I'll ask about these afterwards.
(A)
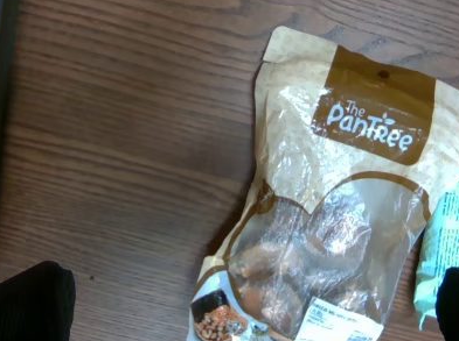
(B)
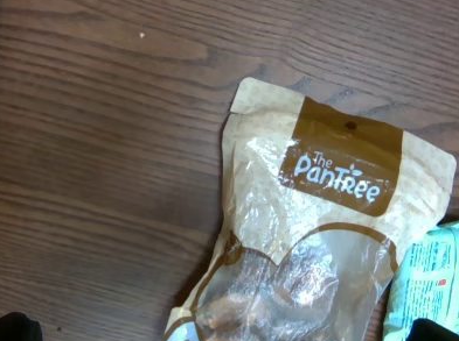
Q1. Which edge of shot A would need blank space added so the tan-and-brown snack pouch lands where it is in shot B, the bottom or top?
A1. top

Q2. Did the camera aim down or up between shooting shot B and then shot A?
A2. down

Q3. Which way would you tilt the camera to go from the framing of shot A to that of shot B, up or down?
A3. up

